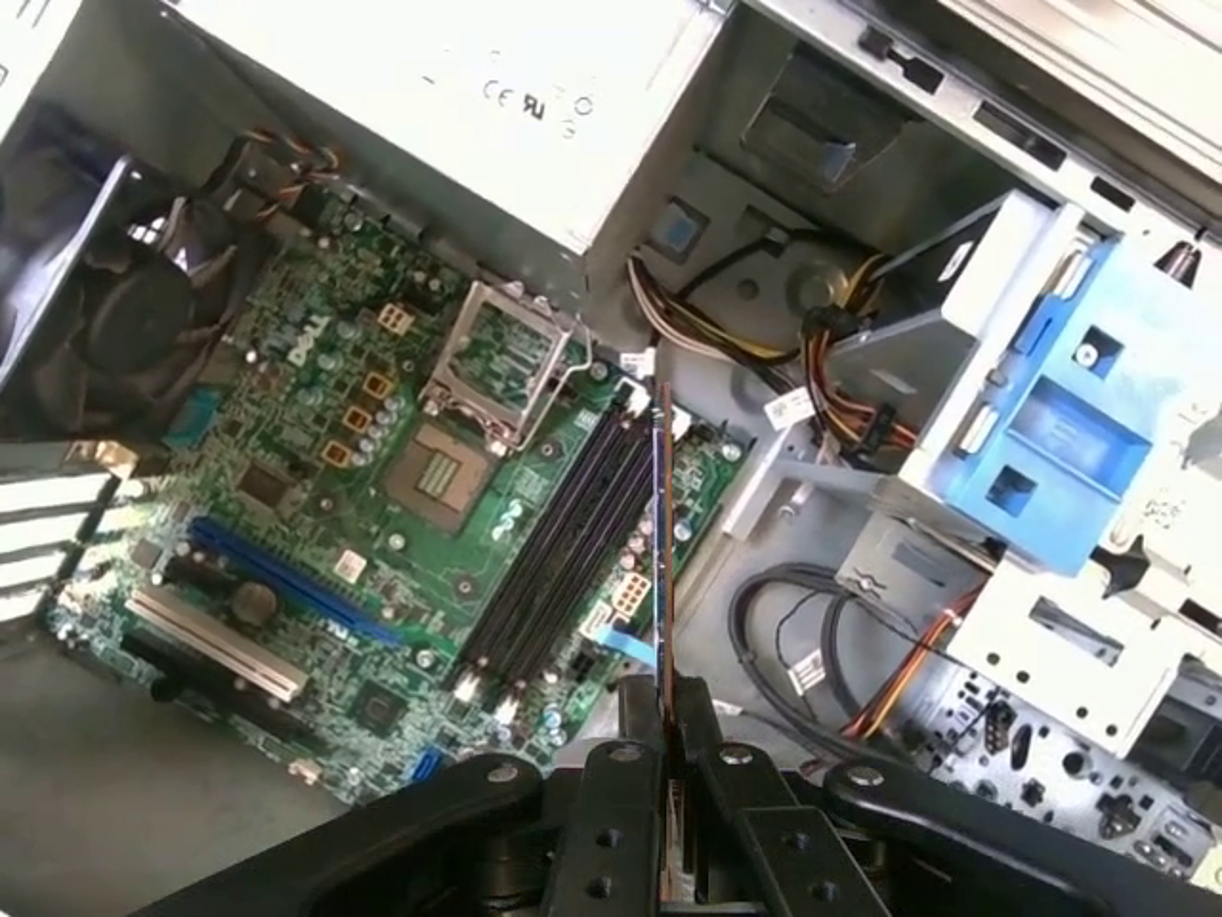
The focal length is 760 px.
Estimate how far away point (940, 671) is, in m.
0.373
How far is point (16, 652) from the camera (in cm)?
33.5
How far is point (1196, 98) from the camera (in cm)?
18.8
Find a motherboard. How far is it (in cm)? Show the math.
Pixel: (379, 562)
Endpoints: (272, 757), (529, 298)
Size in pixels = sqrt((529 - 272)^2 + (757 - 298)^2) = 526 px
Actual size: about 24.7 cm
Depth = focal length * actual size / size in pixels = 760 * 24.7 / 526 = 35.7 cm
